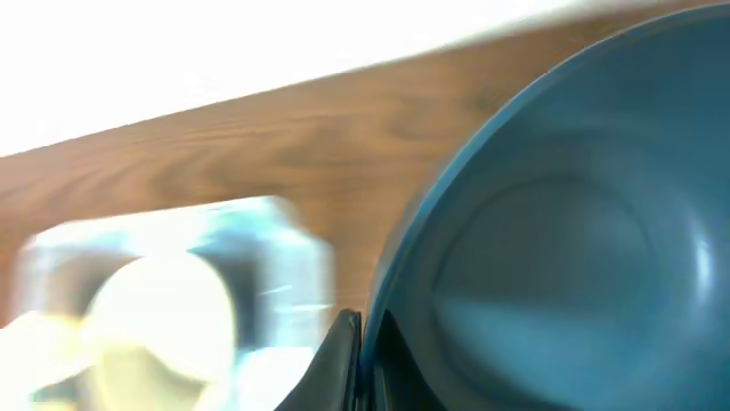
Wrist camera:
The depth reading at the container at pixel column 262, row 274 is 439 mm.
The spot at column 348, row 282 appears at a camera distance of 411 mm.
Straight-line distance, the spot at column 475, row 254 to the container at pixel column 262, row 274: 361 mm.
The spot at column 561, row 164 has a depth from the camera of 120 mm.
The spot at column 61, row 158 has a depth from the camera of 606 mm.
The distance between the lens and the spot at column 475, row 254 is 119 mm.
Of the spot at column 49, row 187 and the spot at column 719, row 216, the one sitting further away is the spot at column 49, row 187.
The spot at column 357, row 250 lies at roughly 417 mm from the camera.
